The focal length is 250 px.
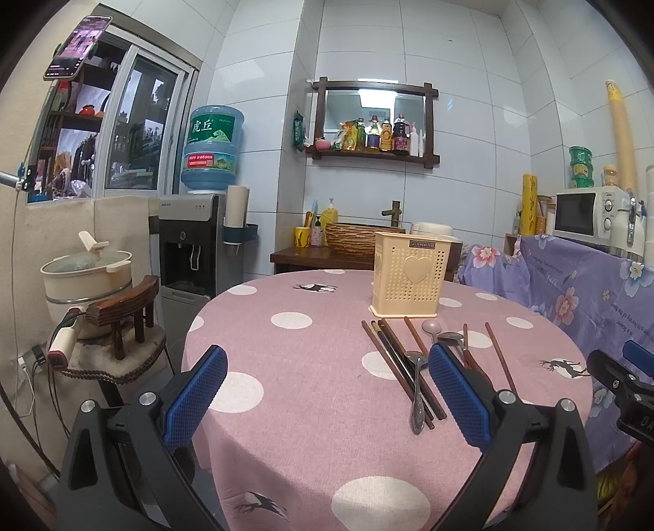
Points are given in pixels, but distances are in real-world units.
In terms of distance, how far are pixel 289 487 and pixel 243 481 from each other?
3.6 centimetres

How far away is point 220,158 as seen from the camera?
90.5 cm

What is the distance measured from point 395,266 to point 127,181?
113.3 centimetres

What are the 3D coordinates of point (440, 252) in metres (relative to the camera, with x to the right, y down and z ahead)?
(0.210, -0.041, 0.435)

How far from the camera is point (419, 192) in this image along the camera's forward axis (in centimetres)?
134.1

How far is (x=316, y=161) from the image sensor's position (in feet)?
4.637

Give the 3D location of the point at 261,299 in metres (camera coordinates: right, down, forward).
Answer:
(-0.138, 0.053, 0.512)

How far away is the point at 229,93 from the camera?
101.4 cm

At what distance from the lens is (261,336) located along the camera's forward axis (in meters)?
0.359

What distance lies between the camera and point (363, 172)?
1.378m

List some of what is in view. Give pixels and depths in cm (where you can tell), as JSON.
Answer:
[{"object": "pale spoon", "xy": [431, 326], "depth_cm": 39.8}, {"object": "round table", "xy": [307, 408], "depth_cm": 21.9}, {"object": "stool", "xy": [129, 351], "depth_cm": 40.6}, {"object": "water dispenser", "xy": [191, 249]}, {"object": "metal spoon", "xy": [416, 392], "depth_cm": 23.7}, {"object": "cream perforated utensil holder", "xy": [408, 278], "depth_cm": 44.4}]

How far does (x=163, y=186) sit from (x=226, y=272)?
21.24 inches

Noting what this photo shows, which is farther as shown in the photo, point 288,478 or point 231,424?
point 231,424

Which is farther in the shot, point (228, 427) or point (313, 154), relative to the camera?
point (313, 154)

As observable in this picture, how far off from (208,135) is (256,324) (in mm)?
883

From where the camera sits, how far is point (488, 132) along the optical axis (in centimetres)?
115.0

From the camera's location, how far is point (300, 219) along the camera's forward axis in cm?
146.2

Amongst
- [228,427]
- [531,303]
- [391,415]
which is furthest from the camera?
[531,303]
